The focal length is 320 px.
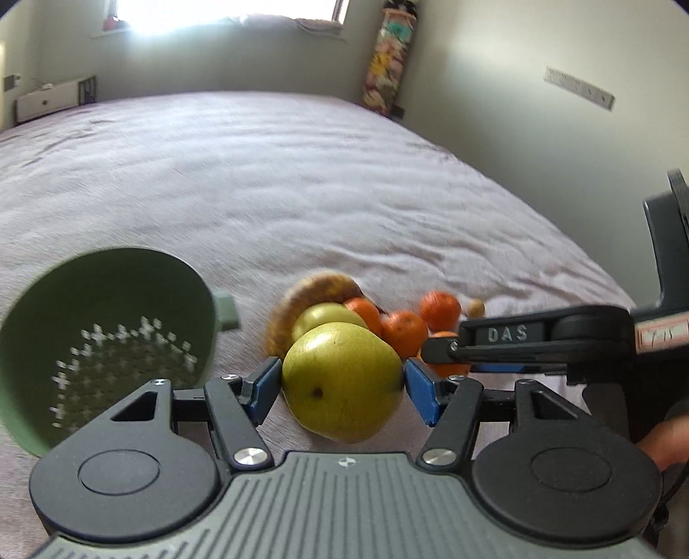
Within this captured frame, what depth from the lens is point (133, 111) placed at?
89.4 centimetres

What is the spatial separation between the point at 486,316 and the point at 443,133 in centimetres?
201.9

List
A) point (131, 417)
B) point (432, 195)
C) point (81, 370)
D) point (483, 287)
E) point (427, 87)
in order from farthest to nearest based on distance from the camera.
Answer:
point (427, 87) > point (432, 195) > point (483, 287) > point (81, 370) > point (131, 417)

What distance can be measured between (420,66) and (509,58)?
815 mm

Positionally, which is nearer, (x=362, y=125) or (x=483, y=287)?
(x=483, y=287)

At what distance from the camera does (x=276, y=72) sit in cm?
189.7

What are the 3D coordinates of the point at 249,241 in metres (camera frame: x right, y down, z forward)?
(-0.129, -0.062, 0.412)

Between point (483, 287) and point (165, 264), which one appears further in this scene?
point (483, 287)

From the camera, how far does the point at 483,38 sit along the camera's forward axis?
1.471 meters

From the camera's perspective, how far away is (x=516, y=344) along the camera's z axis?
12.9 centimetres

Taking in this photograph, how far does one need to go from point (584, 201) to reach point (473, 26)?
1381 millimetres

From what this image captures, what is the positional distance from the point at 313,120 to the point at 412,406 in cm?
102.1

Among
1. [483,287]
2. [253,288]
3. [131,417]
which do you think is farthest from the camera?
[483,287]

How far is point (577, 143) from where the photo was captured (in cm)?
120.2

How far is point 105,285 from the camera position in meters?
0.240

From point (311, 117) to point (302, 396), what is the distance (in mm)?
1130

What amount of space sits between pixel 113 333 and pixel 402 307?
32.1 cm

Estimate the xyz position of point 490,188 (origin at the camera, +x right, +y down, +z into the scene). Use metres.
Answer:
(0.431, -0.295, 0.863)

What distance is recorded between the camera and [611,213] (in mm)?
1129

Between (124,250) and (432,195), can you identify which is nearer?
(124,250)

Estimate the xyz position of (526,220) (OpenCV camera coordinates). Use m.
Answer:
(0.468, -0.173, 0.729)

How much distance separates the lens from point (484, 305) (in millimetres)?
385

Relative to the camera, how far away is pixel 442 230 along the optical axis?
546mm
